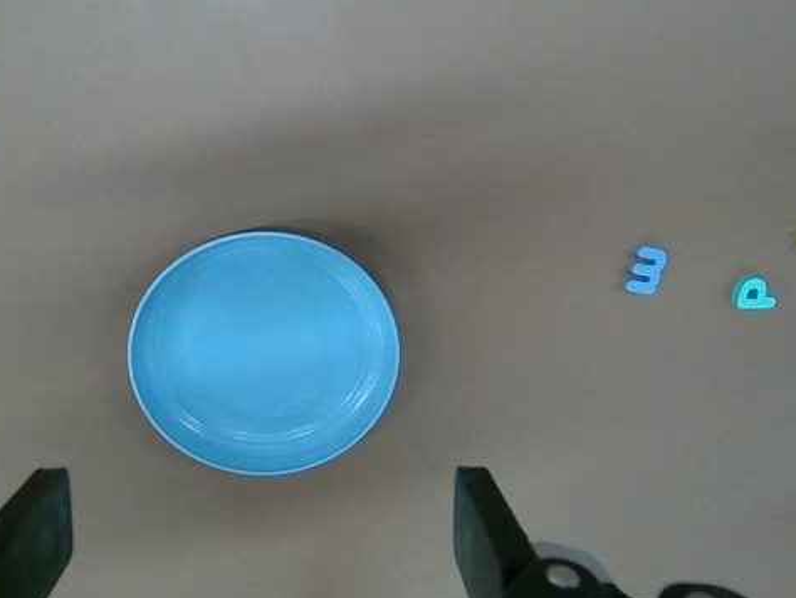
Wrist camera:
Prompt: Approach-axis distance from fingertips to the blue plate at (266, 353), please. Roughly is fine. Spell it out.
Response: Thirty-two centimetres.

